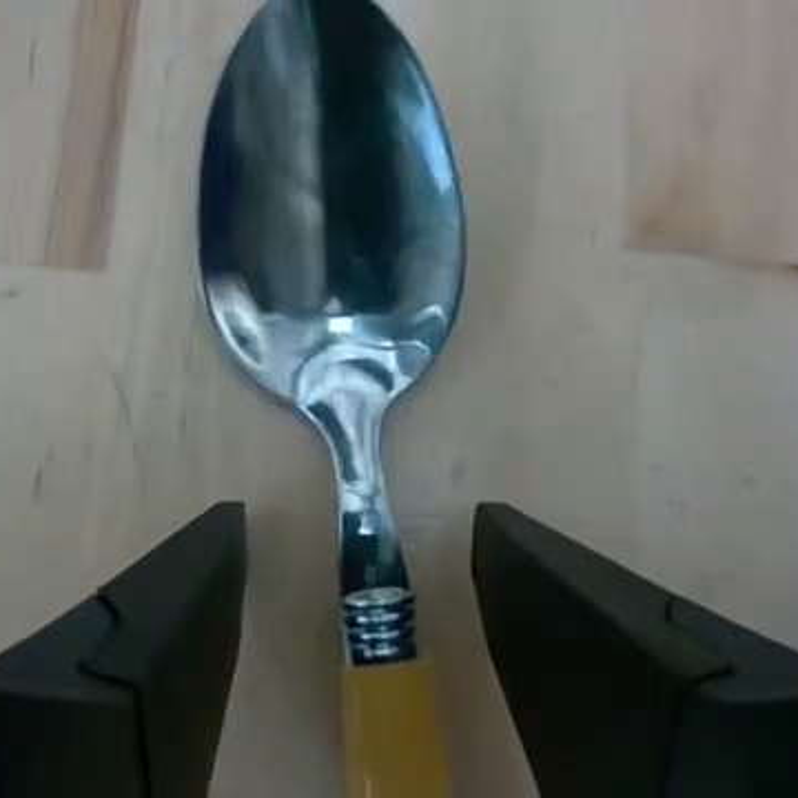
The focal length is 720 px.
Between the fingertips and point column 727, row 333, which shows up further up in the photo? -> Point column 727, row 333.
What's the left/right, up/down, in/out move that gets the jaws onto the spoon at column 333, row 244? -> Left by 5 mm / up by 42 mm / forward by 11 mm.
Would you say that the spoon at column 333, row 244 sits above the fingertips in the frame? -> Yes.
